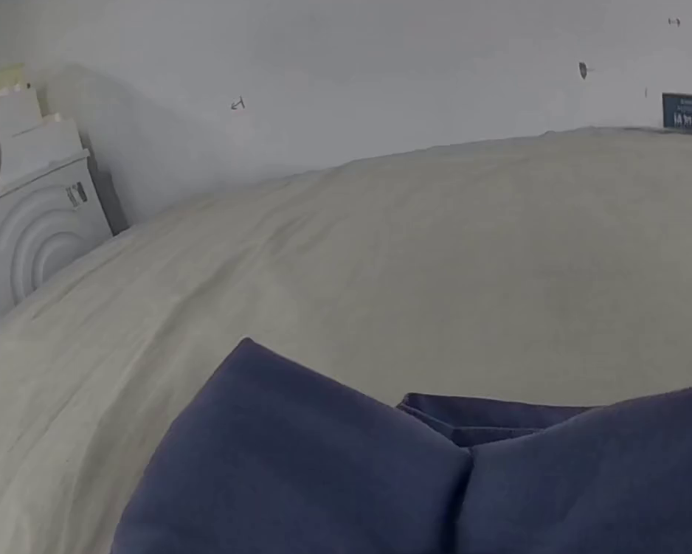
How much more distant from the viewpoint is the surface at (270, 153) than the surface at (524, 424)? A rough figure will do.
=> It's 117 centimetres deeper.
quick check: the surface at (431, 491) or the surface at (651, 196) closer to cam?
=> The surface at (431, 491) sits closer.
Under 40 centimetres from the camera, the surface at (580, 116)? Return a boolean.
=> false
